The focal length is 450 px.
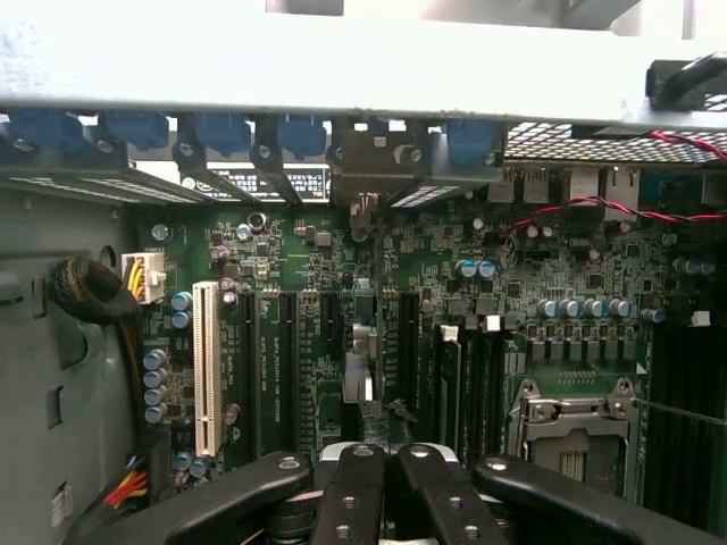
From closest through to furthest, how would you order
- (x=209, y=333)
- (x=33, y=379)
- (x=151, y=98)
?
(x=151, y=98), (x=33, y=379), (x=209, y=333)

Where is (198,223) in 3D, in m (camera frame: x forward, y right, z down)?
(0.225, -0.083, -0.028)

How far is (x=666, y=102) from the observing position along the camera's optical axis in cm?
8.5

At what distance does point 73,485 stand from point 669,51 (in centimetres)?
23.7

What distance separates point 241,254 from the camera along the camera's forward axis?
22.8 cm

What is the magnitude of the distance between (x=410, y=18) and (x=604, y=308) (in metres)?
0.189

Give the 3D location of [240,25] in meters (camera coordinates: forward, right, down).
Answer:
(0.077, -0.021, -0.044)

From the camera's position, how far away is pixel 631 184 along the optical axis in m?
0.210

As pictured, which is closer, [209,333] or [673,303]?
[209,333]

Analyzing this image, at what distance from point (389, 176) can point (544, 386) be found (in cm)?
17.7

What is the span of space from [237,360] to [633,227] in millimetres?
223

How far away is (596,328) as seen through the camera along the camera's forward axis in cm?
24.4

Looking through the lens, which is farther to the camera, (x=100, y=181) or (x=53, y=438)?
(x=53, y=438)

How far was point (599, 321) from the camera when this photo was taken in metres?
0.244

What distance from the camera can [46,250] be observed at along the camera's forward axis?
161 millimetres

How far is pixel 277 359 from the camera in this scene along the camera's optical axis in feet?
0.761

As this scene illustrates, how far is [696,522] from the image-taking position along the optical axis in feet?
0.842

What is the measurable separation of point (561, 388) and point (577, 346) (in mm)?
25

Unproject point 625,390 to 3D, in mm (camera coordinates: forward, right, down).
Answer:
(248, 147, 63)

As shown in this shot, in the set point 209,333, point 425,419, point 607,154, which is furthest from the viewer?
point 425,419

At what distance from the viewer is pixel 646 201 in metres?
0.238

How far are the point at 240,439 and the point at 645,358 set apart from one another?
0.227 metres

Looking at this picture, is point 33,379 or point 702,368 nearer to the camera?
point 33,379
